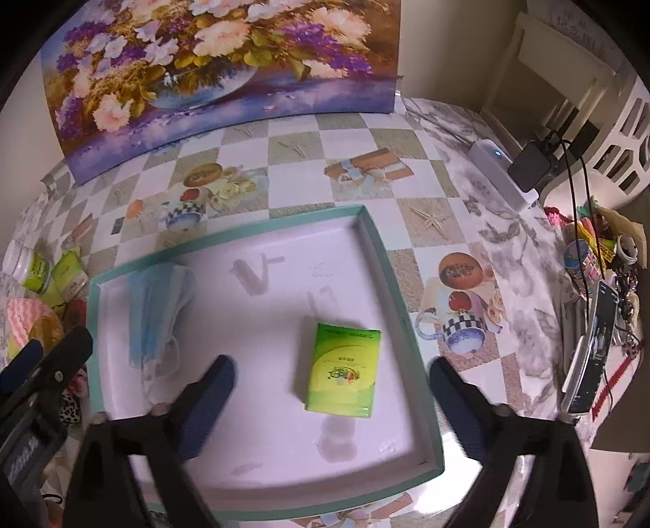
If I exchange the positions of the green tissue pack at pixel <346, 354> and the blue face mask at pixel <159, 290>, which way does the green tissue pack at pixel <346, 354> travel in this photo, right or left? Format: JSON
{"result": "left"}
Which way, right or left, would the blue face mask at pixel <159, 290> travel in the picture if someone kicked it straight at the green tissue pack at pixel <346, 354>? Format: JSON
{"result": "right"}
